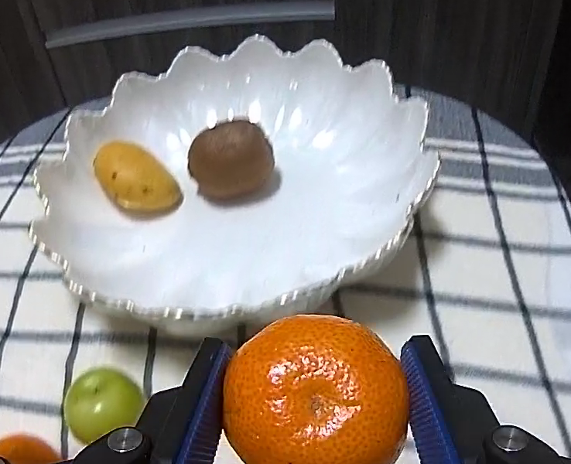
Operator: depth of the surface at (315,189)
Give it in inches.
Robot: 14.4
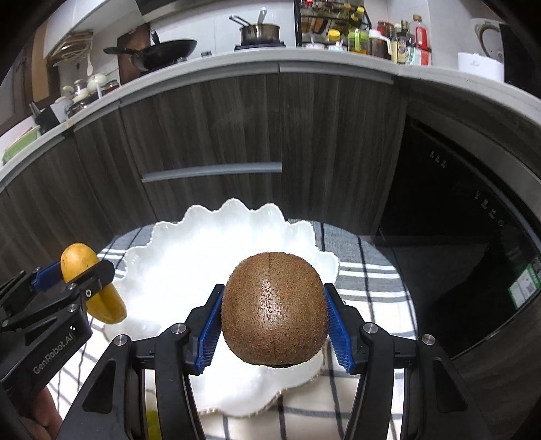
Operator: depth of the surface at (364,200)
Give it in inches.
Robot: 29.9
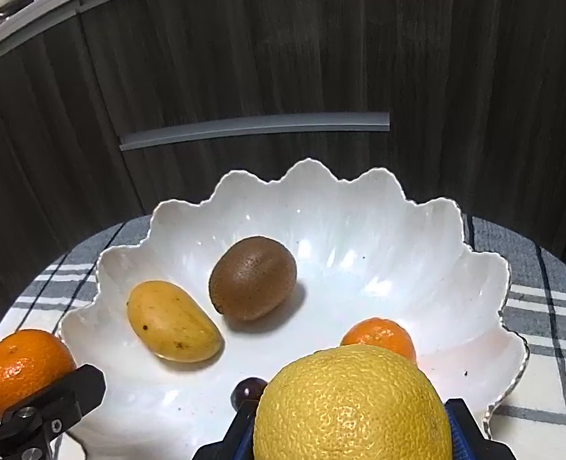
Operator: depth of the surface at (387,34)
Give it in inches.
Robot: 23.2
